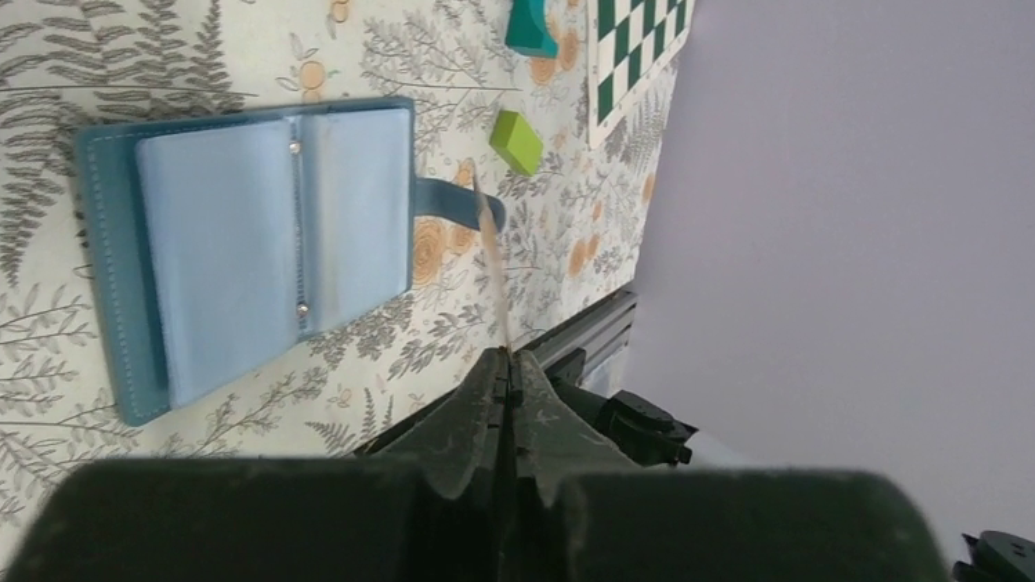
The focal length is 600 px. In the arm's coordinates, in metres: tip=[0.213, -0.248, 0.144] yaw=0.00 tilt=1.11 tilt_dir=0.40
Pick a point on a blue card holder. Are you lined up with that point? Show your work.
Blue card holder: at (254, 206)
Spot straight below the gripper: (192, 253)
Offset right in the picture ≈ 0.029 m
Offset up in the picture ≈ 0.006 m
Picture right, in the arm's axes = (cos(yaw), sin(yaw)) = (cos(0.00), sin(0.00)) = (1.000, 0.000)
Picture up, in the arm's axes = (-sin(yaw), cos(yaw)) = (0.000, 1.000)
Move = offset right * picture right + offset up * picture up = 0.029 * (1.000, 0.000) + 0.006 * (0.000, 1.000) = (0.029, 0.006) m
Target = tip + move = (0.213, -0.248) + (0.029, 0.006) = (0.242, -0.242) m
Distance to move = sqrt(0.029^2 + 0.006^2) = 0.030 m
Lined up (within 0.02 m)? 0.030 >= 0.02, so no
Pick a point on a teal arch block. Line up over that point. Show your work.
Teal arch block: at (527, 38)
Spot straight below the gripper: (192, 253)
Offset right in the picture ≈ 0.235 m
Offset up in the picture ≈ 0.041 m
Picture right, in the arm's axes = (cos(yaw), sin(yaw)) = (cos(0.00), sin(0.00)) = (1.000, 0.000)
Picture up, in the arm's axes = (-sin(yaw), cos(yaw)) = (0.000, 1.000)
Move = offset right * picture right + offset up * picture up = 0.235 * (1.000, 0.000) + 0.041 * (0.000, 1.000) = (0.235, 0.041) m
Target = tip + move = (0.213, -0.248) + (0.235, 0.041) = (0.448, -0.207) m
Distance to move = sqrt(0.235^2 + 0.041^2) = 0.239 m
Lined up already (within 0.02 m)? 0.239 >= 0.02, so no
